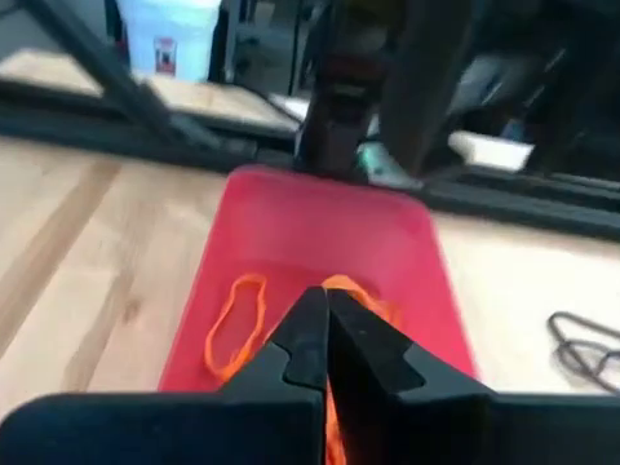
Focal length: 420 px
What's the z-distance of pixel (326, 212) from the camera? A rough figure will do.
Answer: 11 inches
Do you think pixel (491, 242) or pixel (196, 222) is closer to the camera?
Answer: pixel (196, 222)
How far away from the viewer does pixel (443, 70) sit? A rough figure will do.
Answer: 4 inches
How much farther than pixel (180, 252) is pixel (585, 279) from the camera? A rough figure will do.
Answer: 3 inches
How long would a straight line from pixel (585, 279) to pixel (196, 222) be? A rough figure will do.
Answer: 13 inches
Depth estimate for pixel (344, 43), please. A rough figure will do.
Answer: 9 inches
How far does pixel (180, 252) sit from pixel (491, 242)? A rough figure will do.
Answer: 10 inches
